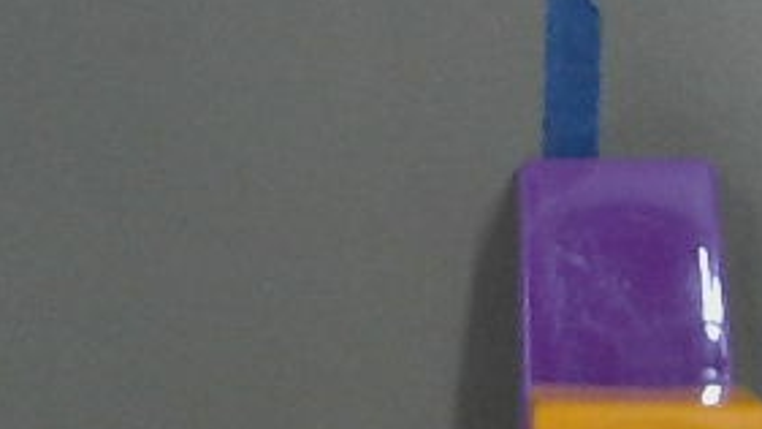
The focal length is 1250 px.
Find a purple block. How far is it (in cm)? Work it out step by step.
Location: (619, 234)
Opposite edges: (524, 274), (722, 274)
Apparent size = 722 − 524 = 198 px
True size ≈ 3.0 cm
Depth = focal length × true size ÷ apparent size = 1250 × 3.0 ÷ 198 = 18.9 cm
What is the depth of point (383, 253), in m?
0.213
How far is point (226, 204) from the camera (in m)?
0.214
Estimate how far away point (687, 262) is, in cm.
19.1
